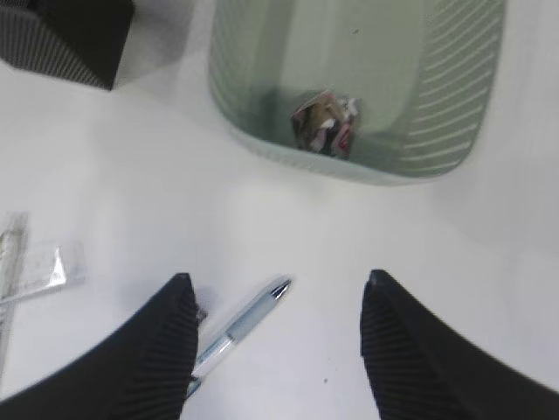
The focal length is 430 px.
The picture puts the paper wad @ (324, 122) at a depth of 29.1 centimetres.
The range from the camera to pixel (385, 258) is 30.5 centimetres.
The camera sees pixel (342, 311) at a depth of 29.8 centimetres.
The camera is separated from pixel (279, 315) by 29.5 centimetres.
Straight-line distance, pixel (279, 315) to the paper wad @ (324, 122): 13.6 centimetres.
From the camera's viewpoint, the farther of pixel (474, 122) and pixel (104, 298) is pixel (104, 298).
From the lens, pixel (387, 150) is about 31.2 centimetres away.
In this image, the depth of pixel (213, 195) is roughly 30.3 centimetres.
